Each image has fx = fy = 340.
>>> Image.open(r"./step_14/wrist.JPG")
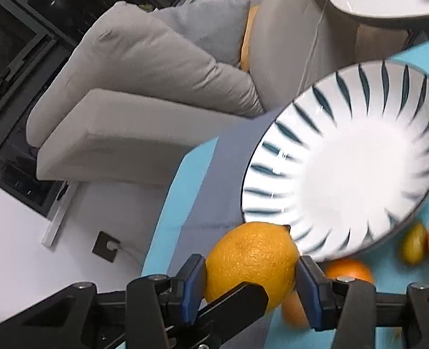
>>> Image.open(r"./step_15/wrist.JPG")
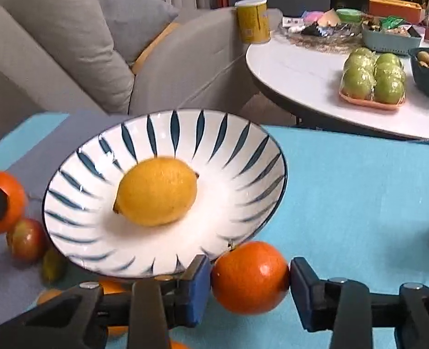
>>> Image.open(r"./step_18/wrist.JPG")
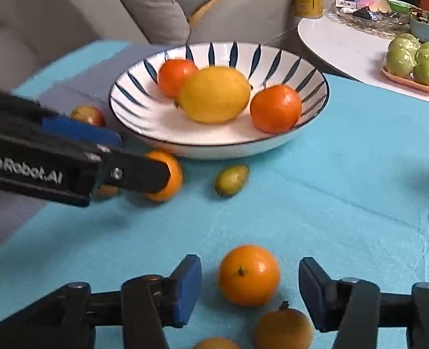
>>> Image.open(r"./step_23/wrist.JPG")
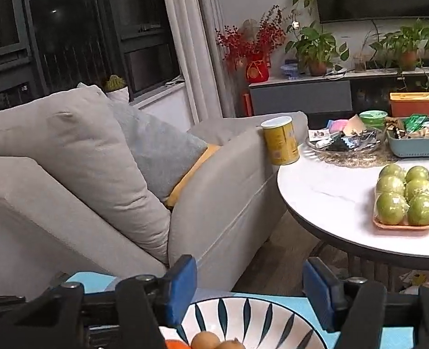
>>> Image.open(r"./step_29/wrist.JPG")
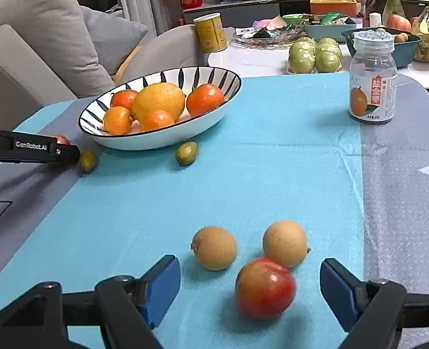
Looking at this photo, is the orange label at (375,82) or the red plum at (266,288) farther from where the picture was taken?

the orange label

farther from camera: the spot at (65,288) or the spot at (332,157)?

the spot at (332,157)

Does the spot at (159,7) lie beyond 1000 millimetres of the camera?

yes

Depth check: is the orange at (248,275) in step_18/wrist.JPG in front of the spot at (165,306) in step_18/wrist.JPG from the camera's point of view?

no

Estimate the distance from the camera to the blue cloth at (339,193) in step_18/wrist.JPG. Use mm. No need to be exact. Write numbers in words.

two hundred twenty-six millimetres

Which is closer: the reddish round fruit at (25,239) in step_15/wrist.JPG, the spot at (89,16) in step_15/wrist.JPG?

the reddish round fruit at (25,239) in step_15/wrist.JPG

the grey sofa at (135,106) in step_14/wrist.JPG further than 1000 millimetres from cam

no

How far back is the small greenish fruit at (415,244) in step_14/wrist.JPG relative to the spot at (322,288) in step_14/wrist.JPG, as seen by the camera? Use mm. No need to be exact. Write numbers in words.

seventy-six millimetres

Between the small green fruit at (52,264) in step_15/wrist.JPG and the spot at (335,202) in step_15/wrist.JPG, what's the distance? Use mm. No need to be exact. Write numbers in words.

two hundred fifteen millimetres

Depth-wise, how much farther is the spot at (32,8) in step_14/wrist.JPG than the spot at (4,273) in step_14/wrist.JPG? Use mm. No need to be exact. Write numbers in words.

three hundred thirty-eight millimetres

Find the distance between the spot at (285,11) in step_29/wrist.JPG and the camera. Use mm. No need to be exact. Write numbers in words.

two thousand two hundred twenty millimetres

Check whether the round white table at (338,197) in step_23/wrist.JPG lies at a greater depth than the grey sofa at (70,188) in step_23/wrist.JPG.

yes

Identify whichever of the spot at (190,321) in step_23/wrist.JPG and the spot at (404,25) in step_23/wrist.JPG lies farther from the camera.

the spot at (404,25) in step_23/wrist.JPG

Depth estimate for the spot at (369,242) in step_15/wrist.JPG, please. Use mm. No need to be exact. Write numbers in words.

two hundred eighteen millimetres

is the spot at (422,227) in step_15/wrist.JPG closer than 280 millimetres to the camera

yes

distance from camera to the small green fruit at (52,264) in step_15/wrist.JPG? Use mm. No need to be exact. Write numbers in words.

two hundred seventeen millimetres

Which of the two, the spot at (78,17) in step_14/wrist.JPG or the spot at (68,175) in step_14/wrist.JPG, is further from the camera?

the spot at (78,17) in step_14/wrist.JPG

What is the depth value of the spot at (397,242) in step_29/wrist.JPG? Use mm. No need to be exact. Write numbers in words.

one hundred eighty-nine millimetres

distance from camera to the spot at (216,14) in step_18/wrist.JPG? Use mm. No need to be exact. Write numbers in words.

seven hundred twenty-four millimetres

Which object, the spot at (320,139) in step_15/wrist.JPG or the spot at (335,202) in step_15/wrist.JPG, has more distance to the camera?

the spot at (320,139) in step_15/wrist.JPG

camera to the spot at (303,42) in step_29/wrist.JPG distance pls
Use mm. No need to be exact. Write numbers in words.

seven hundred seventy millimetres

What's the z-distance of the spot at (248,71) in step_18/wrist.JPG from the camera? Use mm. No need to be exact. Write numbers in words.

three hundred forty millimetres

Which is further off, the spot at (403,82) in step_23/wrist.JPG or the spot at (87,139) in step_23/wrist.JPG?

the spot at (403,82) in step_23/wrist.JPG

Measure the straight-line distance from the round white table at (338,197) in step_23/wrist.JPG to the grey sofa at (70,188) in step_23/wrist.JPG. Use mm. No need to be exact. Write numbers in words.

five hundred fifty-two millimetres

